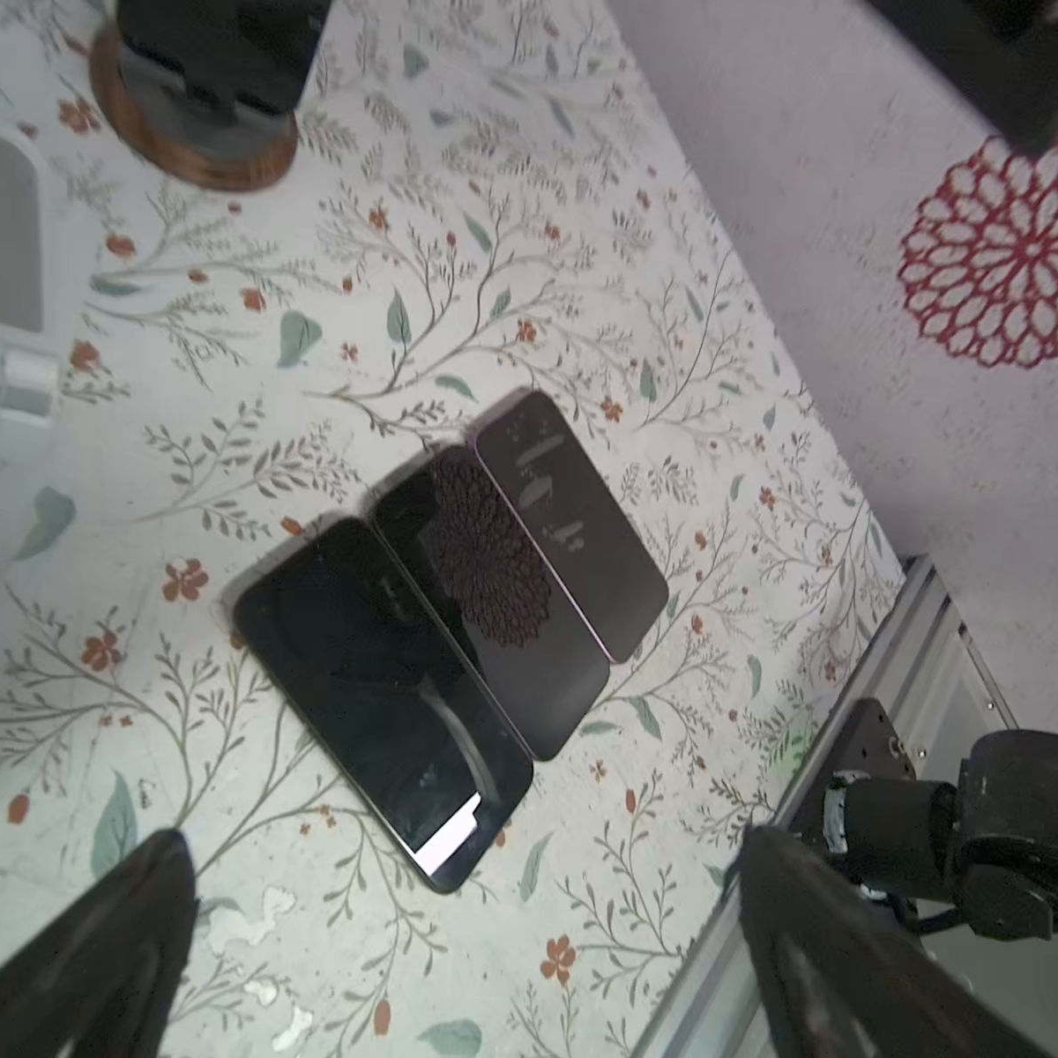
| the glossy black phone @ (339, 629) range from camera (centimetres) | 25.2 |
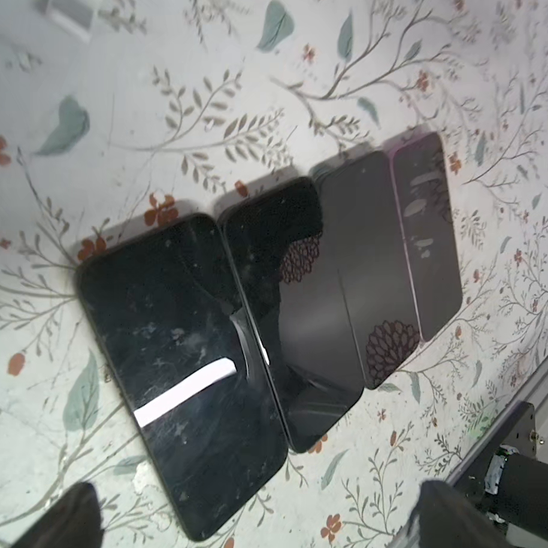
| the phone @ (160, 297) range from camera (centimetres) | 18.3 |
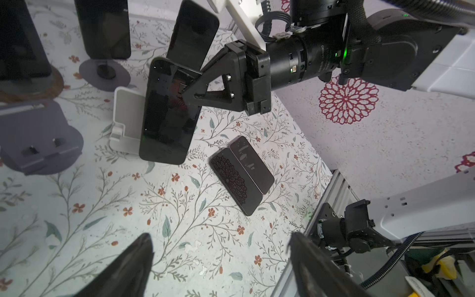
| the glossy black phone @ (170, 118) range from camera (centimetres) | 23.9 |
